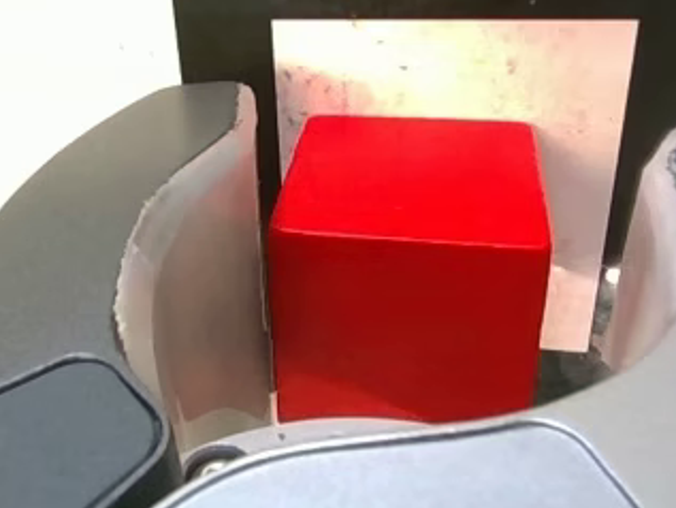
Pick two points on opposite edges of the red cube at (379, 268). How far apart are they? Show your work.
True span ≈ 4.0 cm
Edge pixels: (269, 267), (548, 271)
Span in pixels = √((548 - 269)² + (271 - 267)²) = 279 px
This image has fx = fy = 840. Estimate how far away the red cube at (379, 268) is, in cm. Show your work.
Distance = focal length · true span / span in pixels = 840 · 4.0 / 279 = 12.0 cm
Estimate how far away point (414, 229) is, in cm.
12.1
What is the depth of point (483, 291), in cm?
12.0
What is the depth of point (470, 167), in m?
0.135
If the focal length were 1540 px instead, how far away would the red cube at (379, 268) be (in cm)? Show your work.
Distance = focal length · true span / span in pixels = 1540 · 4.0 / 279 = 22.1 cm
